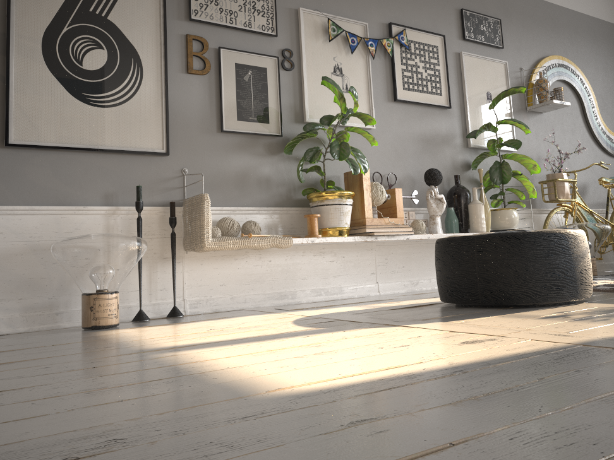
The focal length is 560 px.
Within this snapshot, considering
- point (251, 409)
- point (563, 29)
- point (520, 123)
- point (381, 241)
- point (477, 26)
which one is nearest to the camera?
point (251, 409)

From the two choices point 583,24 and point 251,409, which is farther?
point 583,24

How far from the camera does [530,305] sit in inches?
99.9

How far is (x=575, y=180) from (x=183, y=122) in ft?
11.1

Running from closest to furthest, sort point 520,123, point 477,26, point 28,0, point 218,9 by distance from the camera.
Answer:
1. point 28,0
2. point 218,9
3. point 520,123
4. point 477,26

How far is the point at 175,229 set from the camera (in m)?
3.13

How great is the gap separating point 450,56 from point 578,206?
1769 millimetres

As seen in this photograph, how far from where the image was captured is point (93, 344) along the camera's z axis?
6.83 feet

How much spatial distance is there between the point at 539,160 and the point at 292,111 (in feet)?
8.43

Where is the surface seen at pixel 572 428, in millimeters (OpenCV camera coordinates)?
(386, 288, 834)

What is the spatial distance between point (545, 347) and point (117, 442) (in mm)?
1097

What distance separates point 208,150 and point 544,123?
3.33 m

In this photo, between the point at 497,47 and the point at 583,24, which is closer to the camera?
the point at 497,47

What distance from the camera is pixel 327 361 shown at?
148 centimetres

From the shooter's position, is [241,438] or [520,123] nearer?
[241,438]

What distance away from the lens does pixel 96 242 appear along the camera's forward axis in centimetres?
246

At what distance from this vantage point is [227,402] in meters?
1.10

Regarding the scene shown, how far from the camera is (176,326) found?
257 centimetres

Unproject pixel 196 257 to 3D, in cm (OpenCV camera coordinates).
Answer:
(-63, 16, 318)

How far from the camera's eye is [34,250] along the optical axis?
9.01ft

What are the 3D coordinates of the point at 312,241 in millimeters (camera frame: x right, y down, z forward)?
(31, 68, 3249)

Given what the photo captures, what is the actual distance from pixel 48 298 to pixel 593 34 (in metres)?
5.64

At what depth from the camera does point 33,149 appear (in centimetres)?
277
